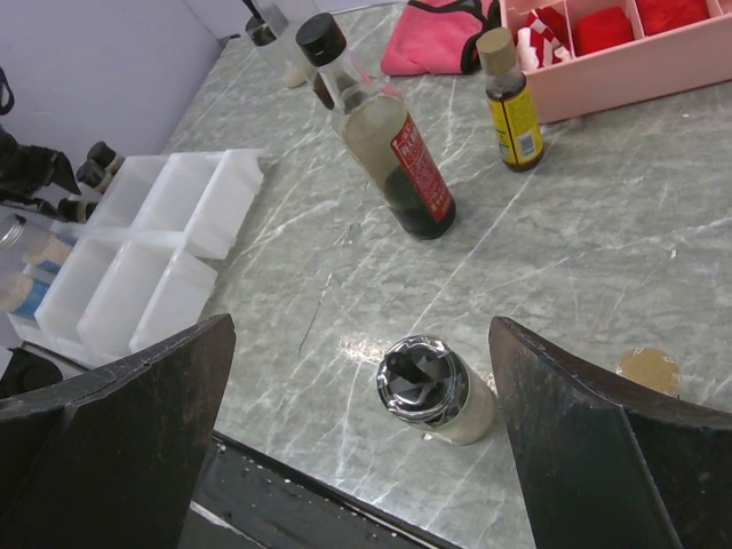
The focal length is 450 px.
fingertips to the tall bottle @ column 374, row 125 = 25.4 centimetres
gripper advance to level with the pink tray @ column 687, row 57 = 33.0 centimetres
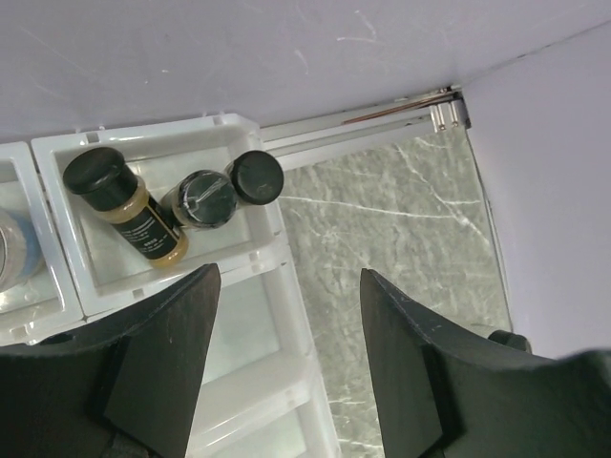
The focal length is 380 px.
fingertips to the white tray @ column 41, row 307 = 19.4 centimetres
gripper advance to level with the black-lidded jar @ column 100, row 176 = 9.7 centimetres
